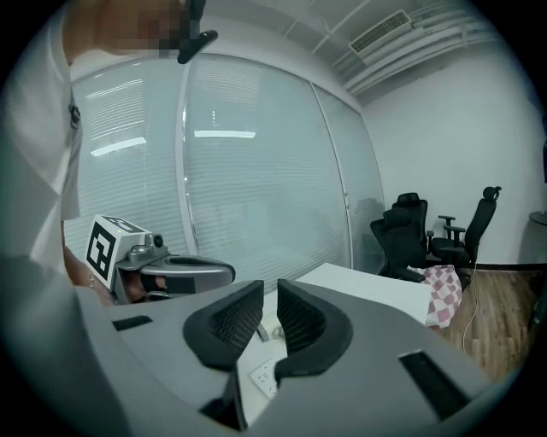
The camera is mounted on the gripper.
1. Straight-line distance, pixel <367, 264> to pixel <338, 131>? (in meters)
1.473
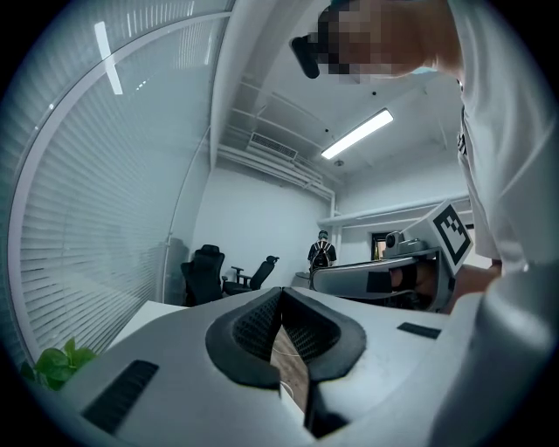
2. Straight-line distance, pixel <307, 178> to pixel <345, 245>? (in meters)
1.841
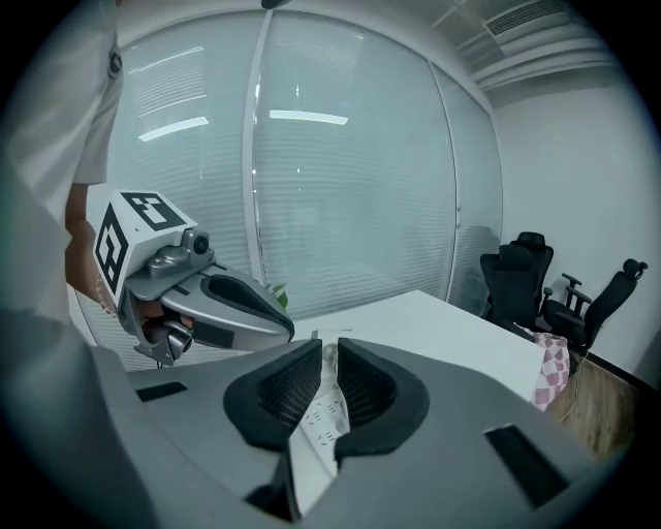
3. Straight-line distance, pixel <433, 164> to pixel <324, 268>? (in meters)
0.804
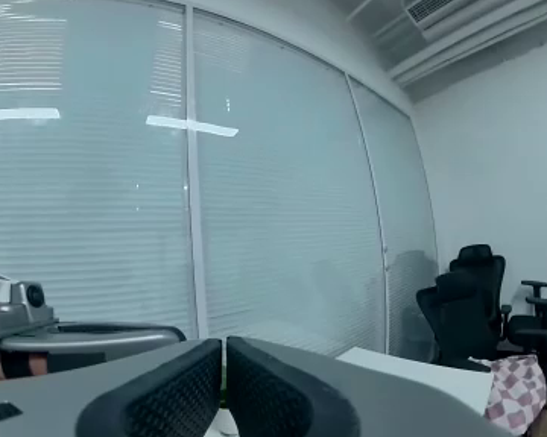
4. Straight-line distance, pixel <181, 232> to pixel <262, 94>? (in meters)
0.722
